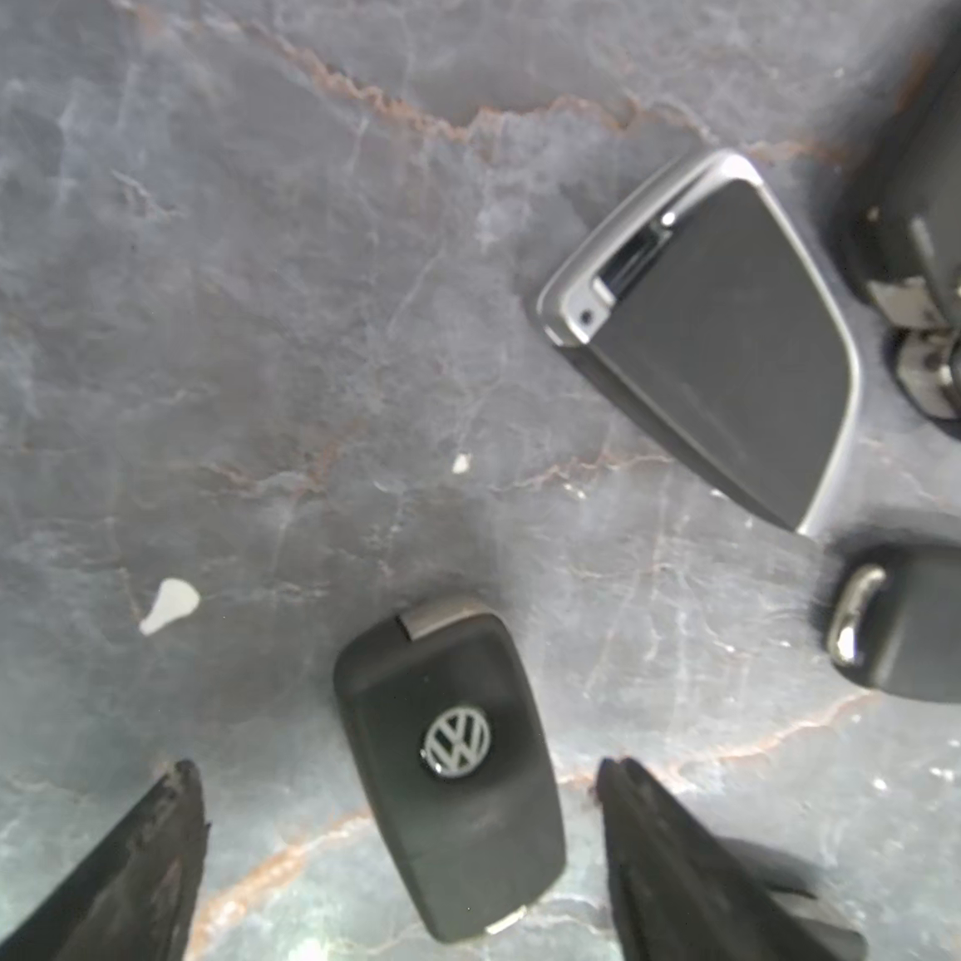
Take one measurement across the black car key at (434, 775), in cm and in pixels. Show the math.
Real span: about 3.3 cm
Opposite edges: (367, 797), (544, 740)
Apparent span = sqrt((544 - 367)^2 + (797 - 740)^2) = 186 px
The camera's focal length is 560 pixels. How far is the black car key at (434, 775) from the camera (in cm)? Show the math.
Distance from the camera = focal length * real span / apparent span = 560 * 3.3 / 186 = 9.9 cm
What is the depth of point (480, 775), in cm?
10.0
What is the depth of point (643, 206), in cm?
9.0
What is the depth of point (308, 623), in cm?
10.3
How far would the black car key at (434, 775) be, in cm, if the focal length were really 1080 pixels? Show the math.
Distance from the camera = focal length * real span / apparent span = 1080 * 3.3 / 186 = 19.2 cm
